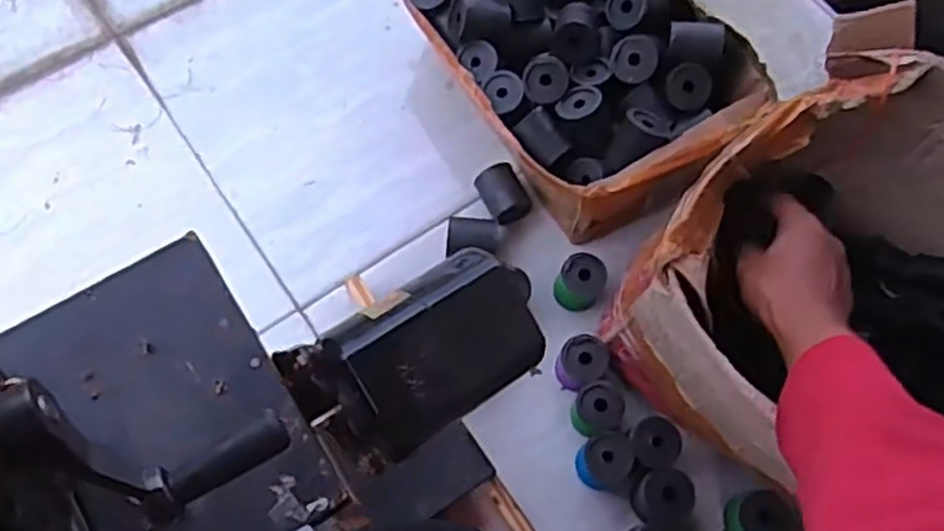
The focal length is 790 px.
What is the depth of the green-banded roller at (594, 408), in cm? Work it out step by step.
Edge pixels: (597, 380), (597, 434)
True size: about 4.9 cm
Size in the image = 434 - 380 = 54 px
Depth = focal length * true size / size in the image = 790 * 4.9 / 54 = 71.7 cm
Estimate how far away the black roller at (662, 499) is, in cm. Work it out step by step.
Edge pixels: (630, 496), (695, 496)
True size: about 5.7 cm
Size in the image = 695 - 630 = 65 px
Depth = focal length * true size / size in the image = 790 * 5.7 / 65 = 69.3 cm
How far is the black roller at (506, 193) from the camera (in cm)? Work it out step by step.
Edge pixels: (487, 167), (518, 219)
True size: about 6.2 cm
Size in the image = sqrt((518 - 487)^2 + (219 - 167)^2) = 61 px
Depth = focal length * true size / size in the image = 790 * 6.2 / 61 = 80.3 cm
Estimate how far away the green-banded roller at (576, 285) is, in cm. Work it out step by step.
Edge pixels: (580, 251), (580, 311)
True size: about 5.8 cm
Size in the image = 311 - 251 = 60 px
Depth = focal length * true size / size in the image = 790 * 5.8 / 60 = 76.4 cm
